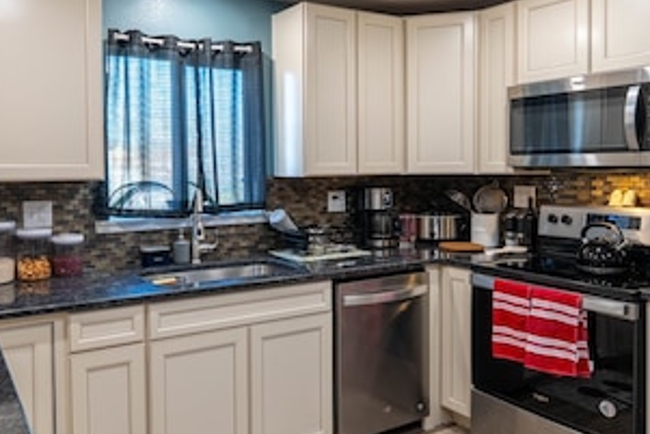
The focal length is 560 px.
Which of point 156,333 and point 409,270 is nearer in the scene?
point 156,333

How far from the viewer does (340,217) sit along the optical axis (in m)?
3.57

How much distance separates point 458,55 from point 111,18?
196 cm

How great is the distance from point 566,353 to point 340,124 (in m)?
1.56

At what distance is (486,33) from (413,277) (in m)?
1.45

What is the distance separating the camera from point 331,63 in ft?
10.3

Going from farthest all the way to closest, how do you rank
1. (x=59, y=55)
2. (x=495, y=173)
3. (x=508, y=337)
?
(x=495, y=173) → (x=508, y=337) → (x=59, y=55)

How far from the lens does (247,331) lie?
2.47 metres

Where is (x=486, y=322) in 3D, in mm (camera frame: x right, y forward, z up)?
(768, 2952, -511)

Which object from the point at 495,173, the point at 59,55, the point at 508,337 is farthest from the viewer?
the point at 495,173

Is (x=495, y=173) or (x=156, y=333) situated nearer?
(x=156, y=333)

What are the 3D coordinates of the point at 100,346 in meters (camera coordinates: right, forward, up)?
(-0.87, 2.08, -0.49)

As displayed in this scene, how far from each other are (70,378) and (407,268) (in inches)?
66.9

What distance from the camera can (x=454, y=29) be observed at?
3340 mm

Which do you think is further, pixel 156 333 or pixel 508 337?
pixel 508 337

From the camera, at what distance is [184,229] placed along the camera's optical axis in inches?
114

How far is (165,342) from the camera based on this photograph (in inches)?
88.2

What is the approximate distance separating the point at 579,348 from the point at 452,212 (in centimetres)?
157

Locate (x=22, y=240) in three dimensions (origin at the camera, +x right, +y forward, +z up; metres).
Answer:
(-1.39, 2.42, -0.11)

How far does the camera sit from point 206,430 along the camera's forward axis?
7.85 feet

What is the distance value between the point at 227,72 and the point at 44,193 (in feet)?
3.79

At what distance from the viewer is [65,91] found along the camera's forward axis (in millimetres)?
2239

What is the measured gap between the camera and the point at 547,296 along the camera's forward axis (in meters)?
2.61
